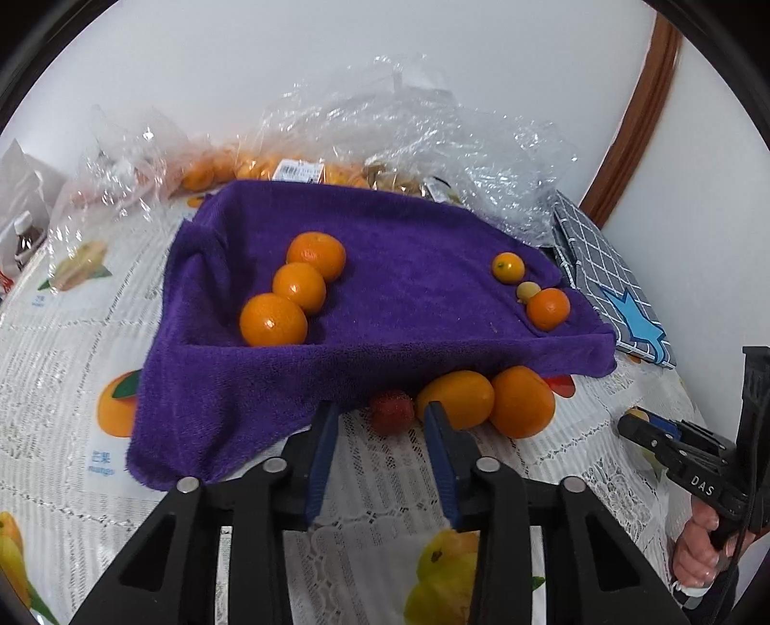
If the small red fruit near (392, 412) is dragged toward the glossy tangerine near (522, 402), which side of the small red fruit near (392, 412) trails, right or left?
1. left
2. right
1
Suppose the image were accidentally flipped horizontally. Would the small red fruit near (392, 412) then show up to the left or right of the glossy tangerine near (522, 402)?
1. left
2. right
2
